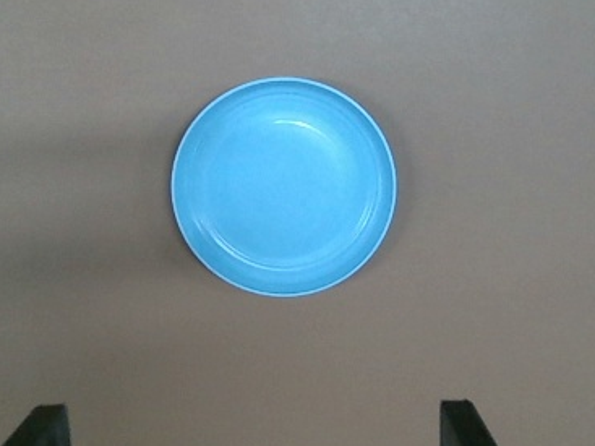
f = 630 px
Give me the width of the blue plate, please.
19.8 centimetres
